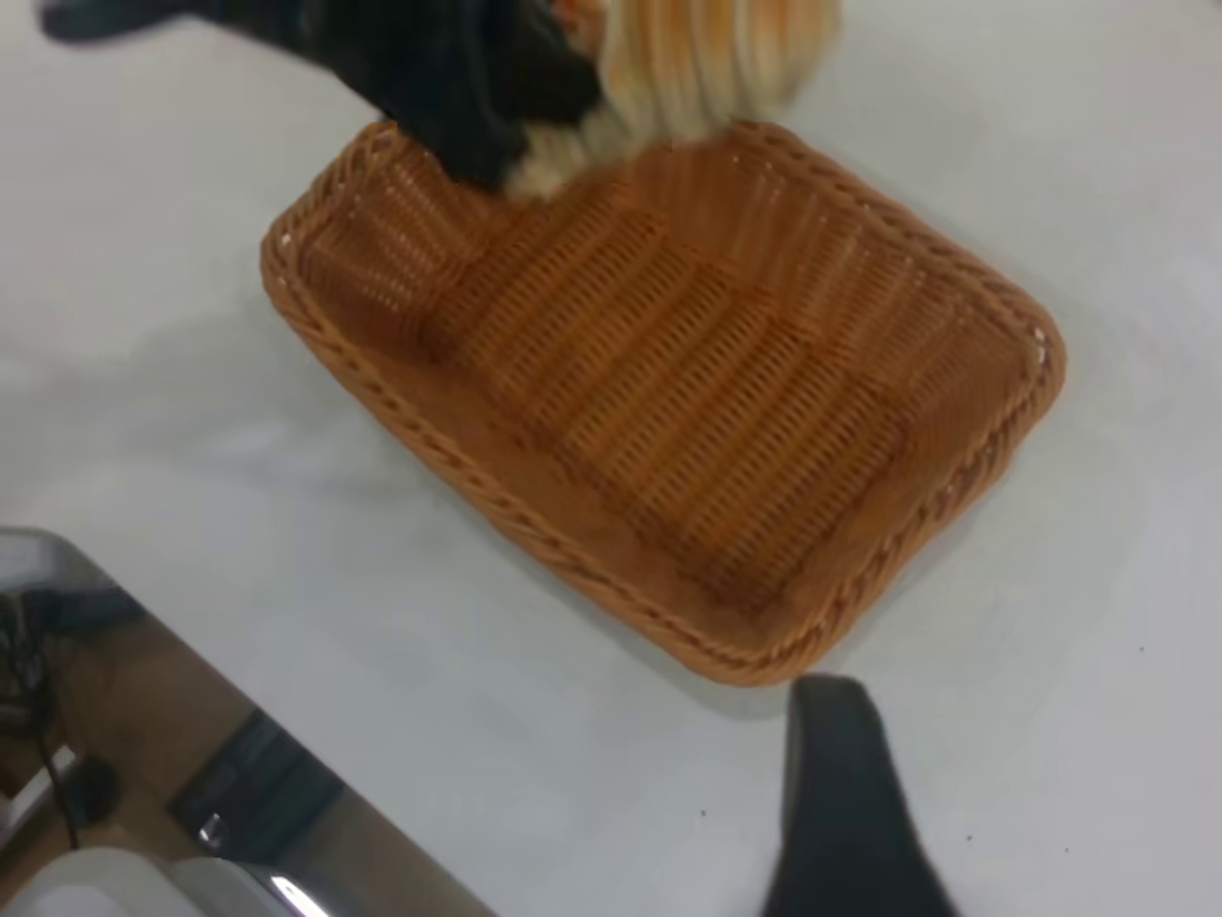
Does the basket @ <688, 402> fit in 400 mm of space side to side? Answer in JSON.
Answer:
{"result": true}
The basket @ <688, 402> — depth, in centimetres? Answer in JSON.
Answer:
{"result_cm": 54.4}
